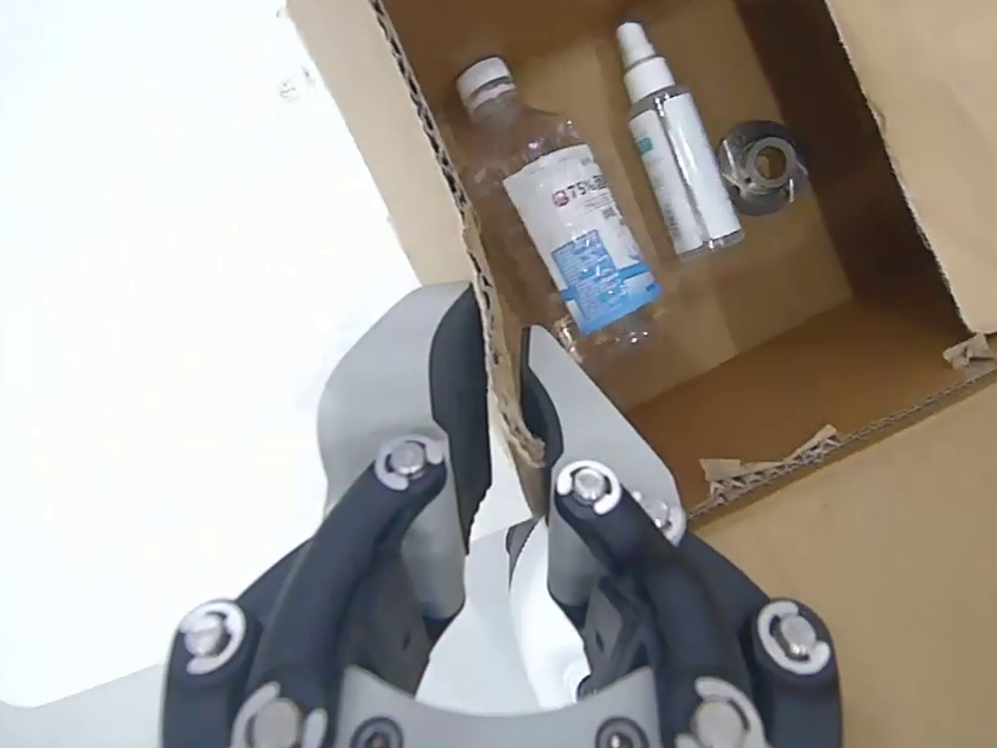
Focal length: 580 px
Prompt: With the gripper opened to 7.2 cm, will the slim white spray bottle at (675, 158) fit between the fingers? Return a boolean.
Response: true

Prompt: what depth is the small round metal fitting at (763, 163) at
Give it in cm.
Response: Its depth is about 29.2 cm.

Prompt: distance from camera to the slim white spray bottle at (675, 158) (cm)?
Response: The depth is 27.0 cm.

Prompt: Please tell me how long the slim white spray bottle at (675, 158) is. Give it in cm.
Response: around 11.9 cm

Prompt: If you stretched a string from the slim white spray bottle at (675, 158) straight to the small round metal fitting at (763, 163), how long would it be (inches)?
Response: ~2.2 in

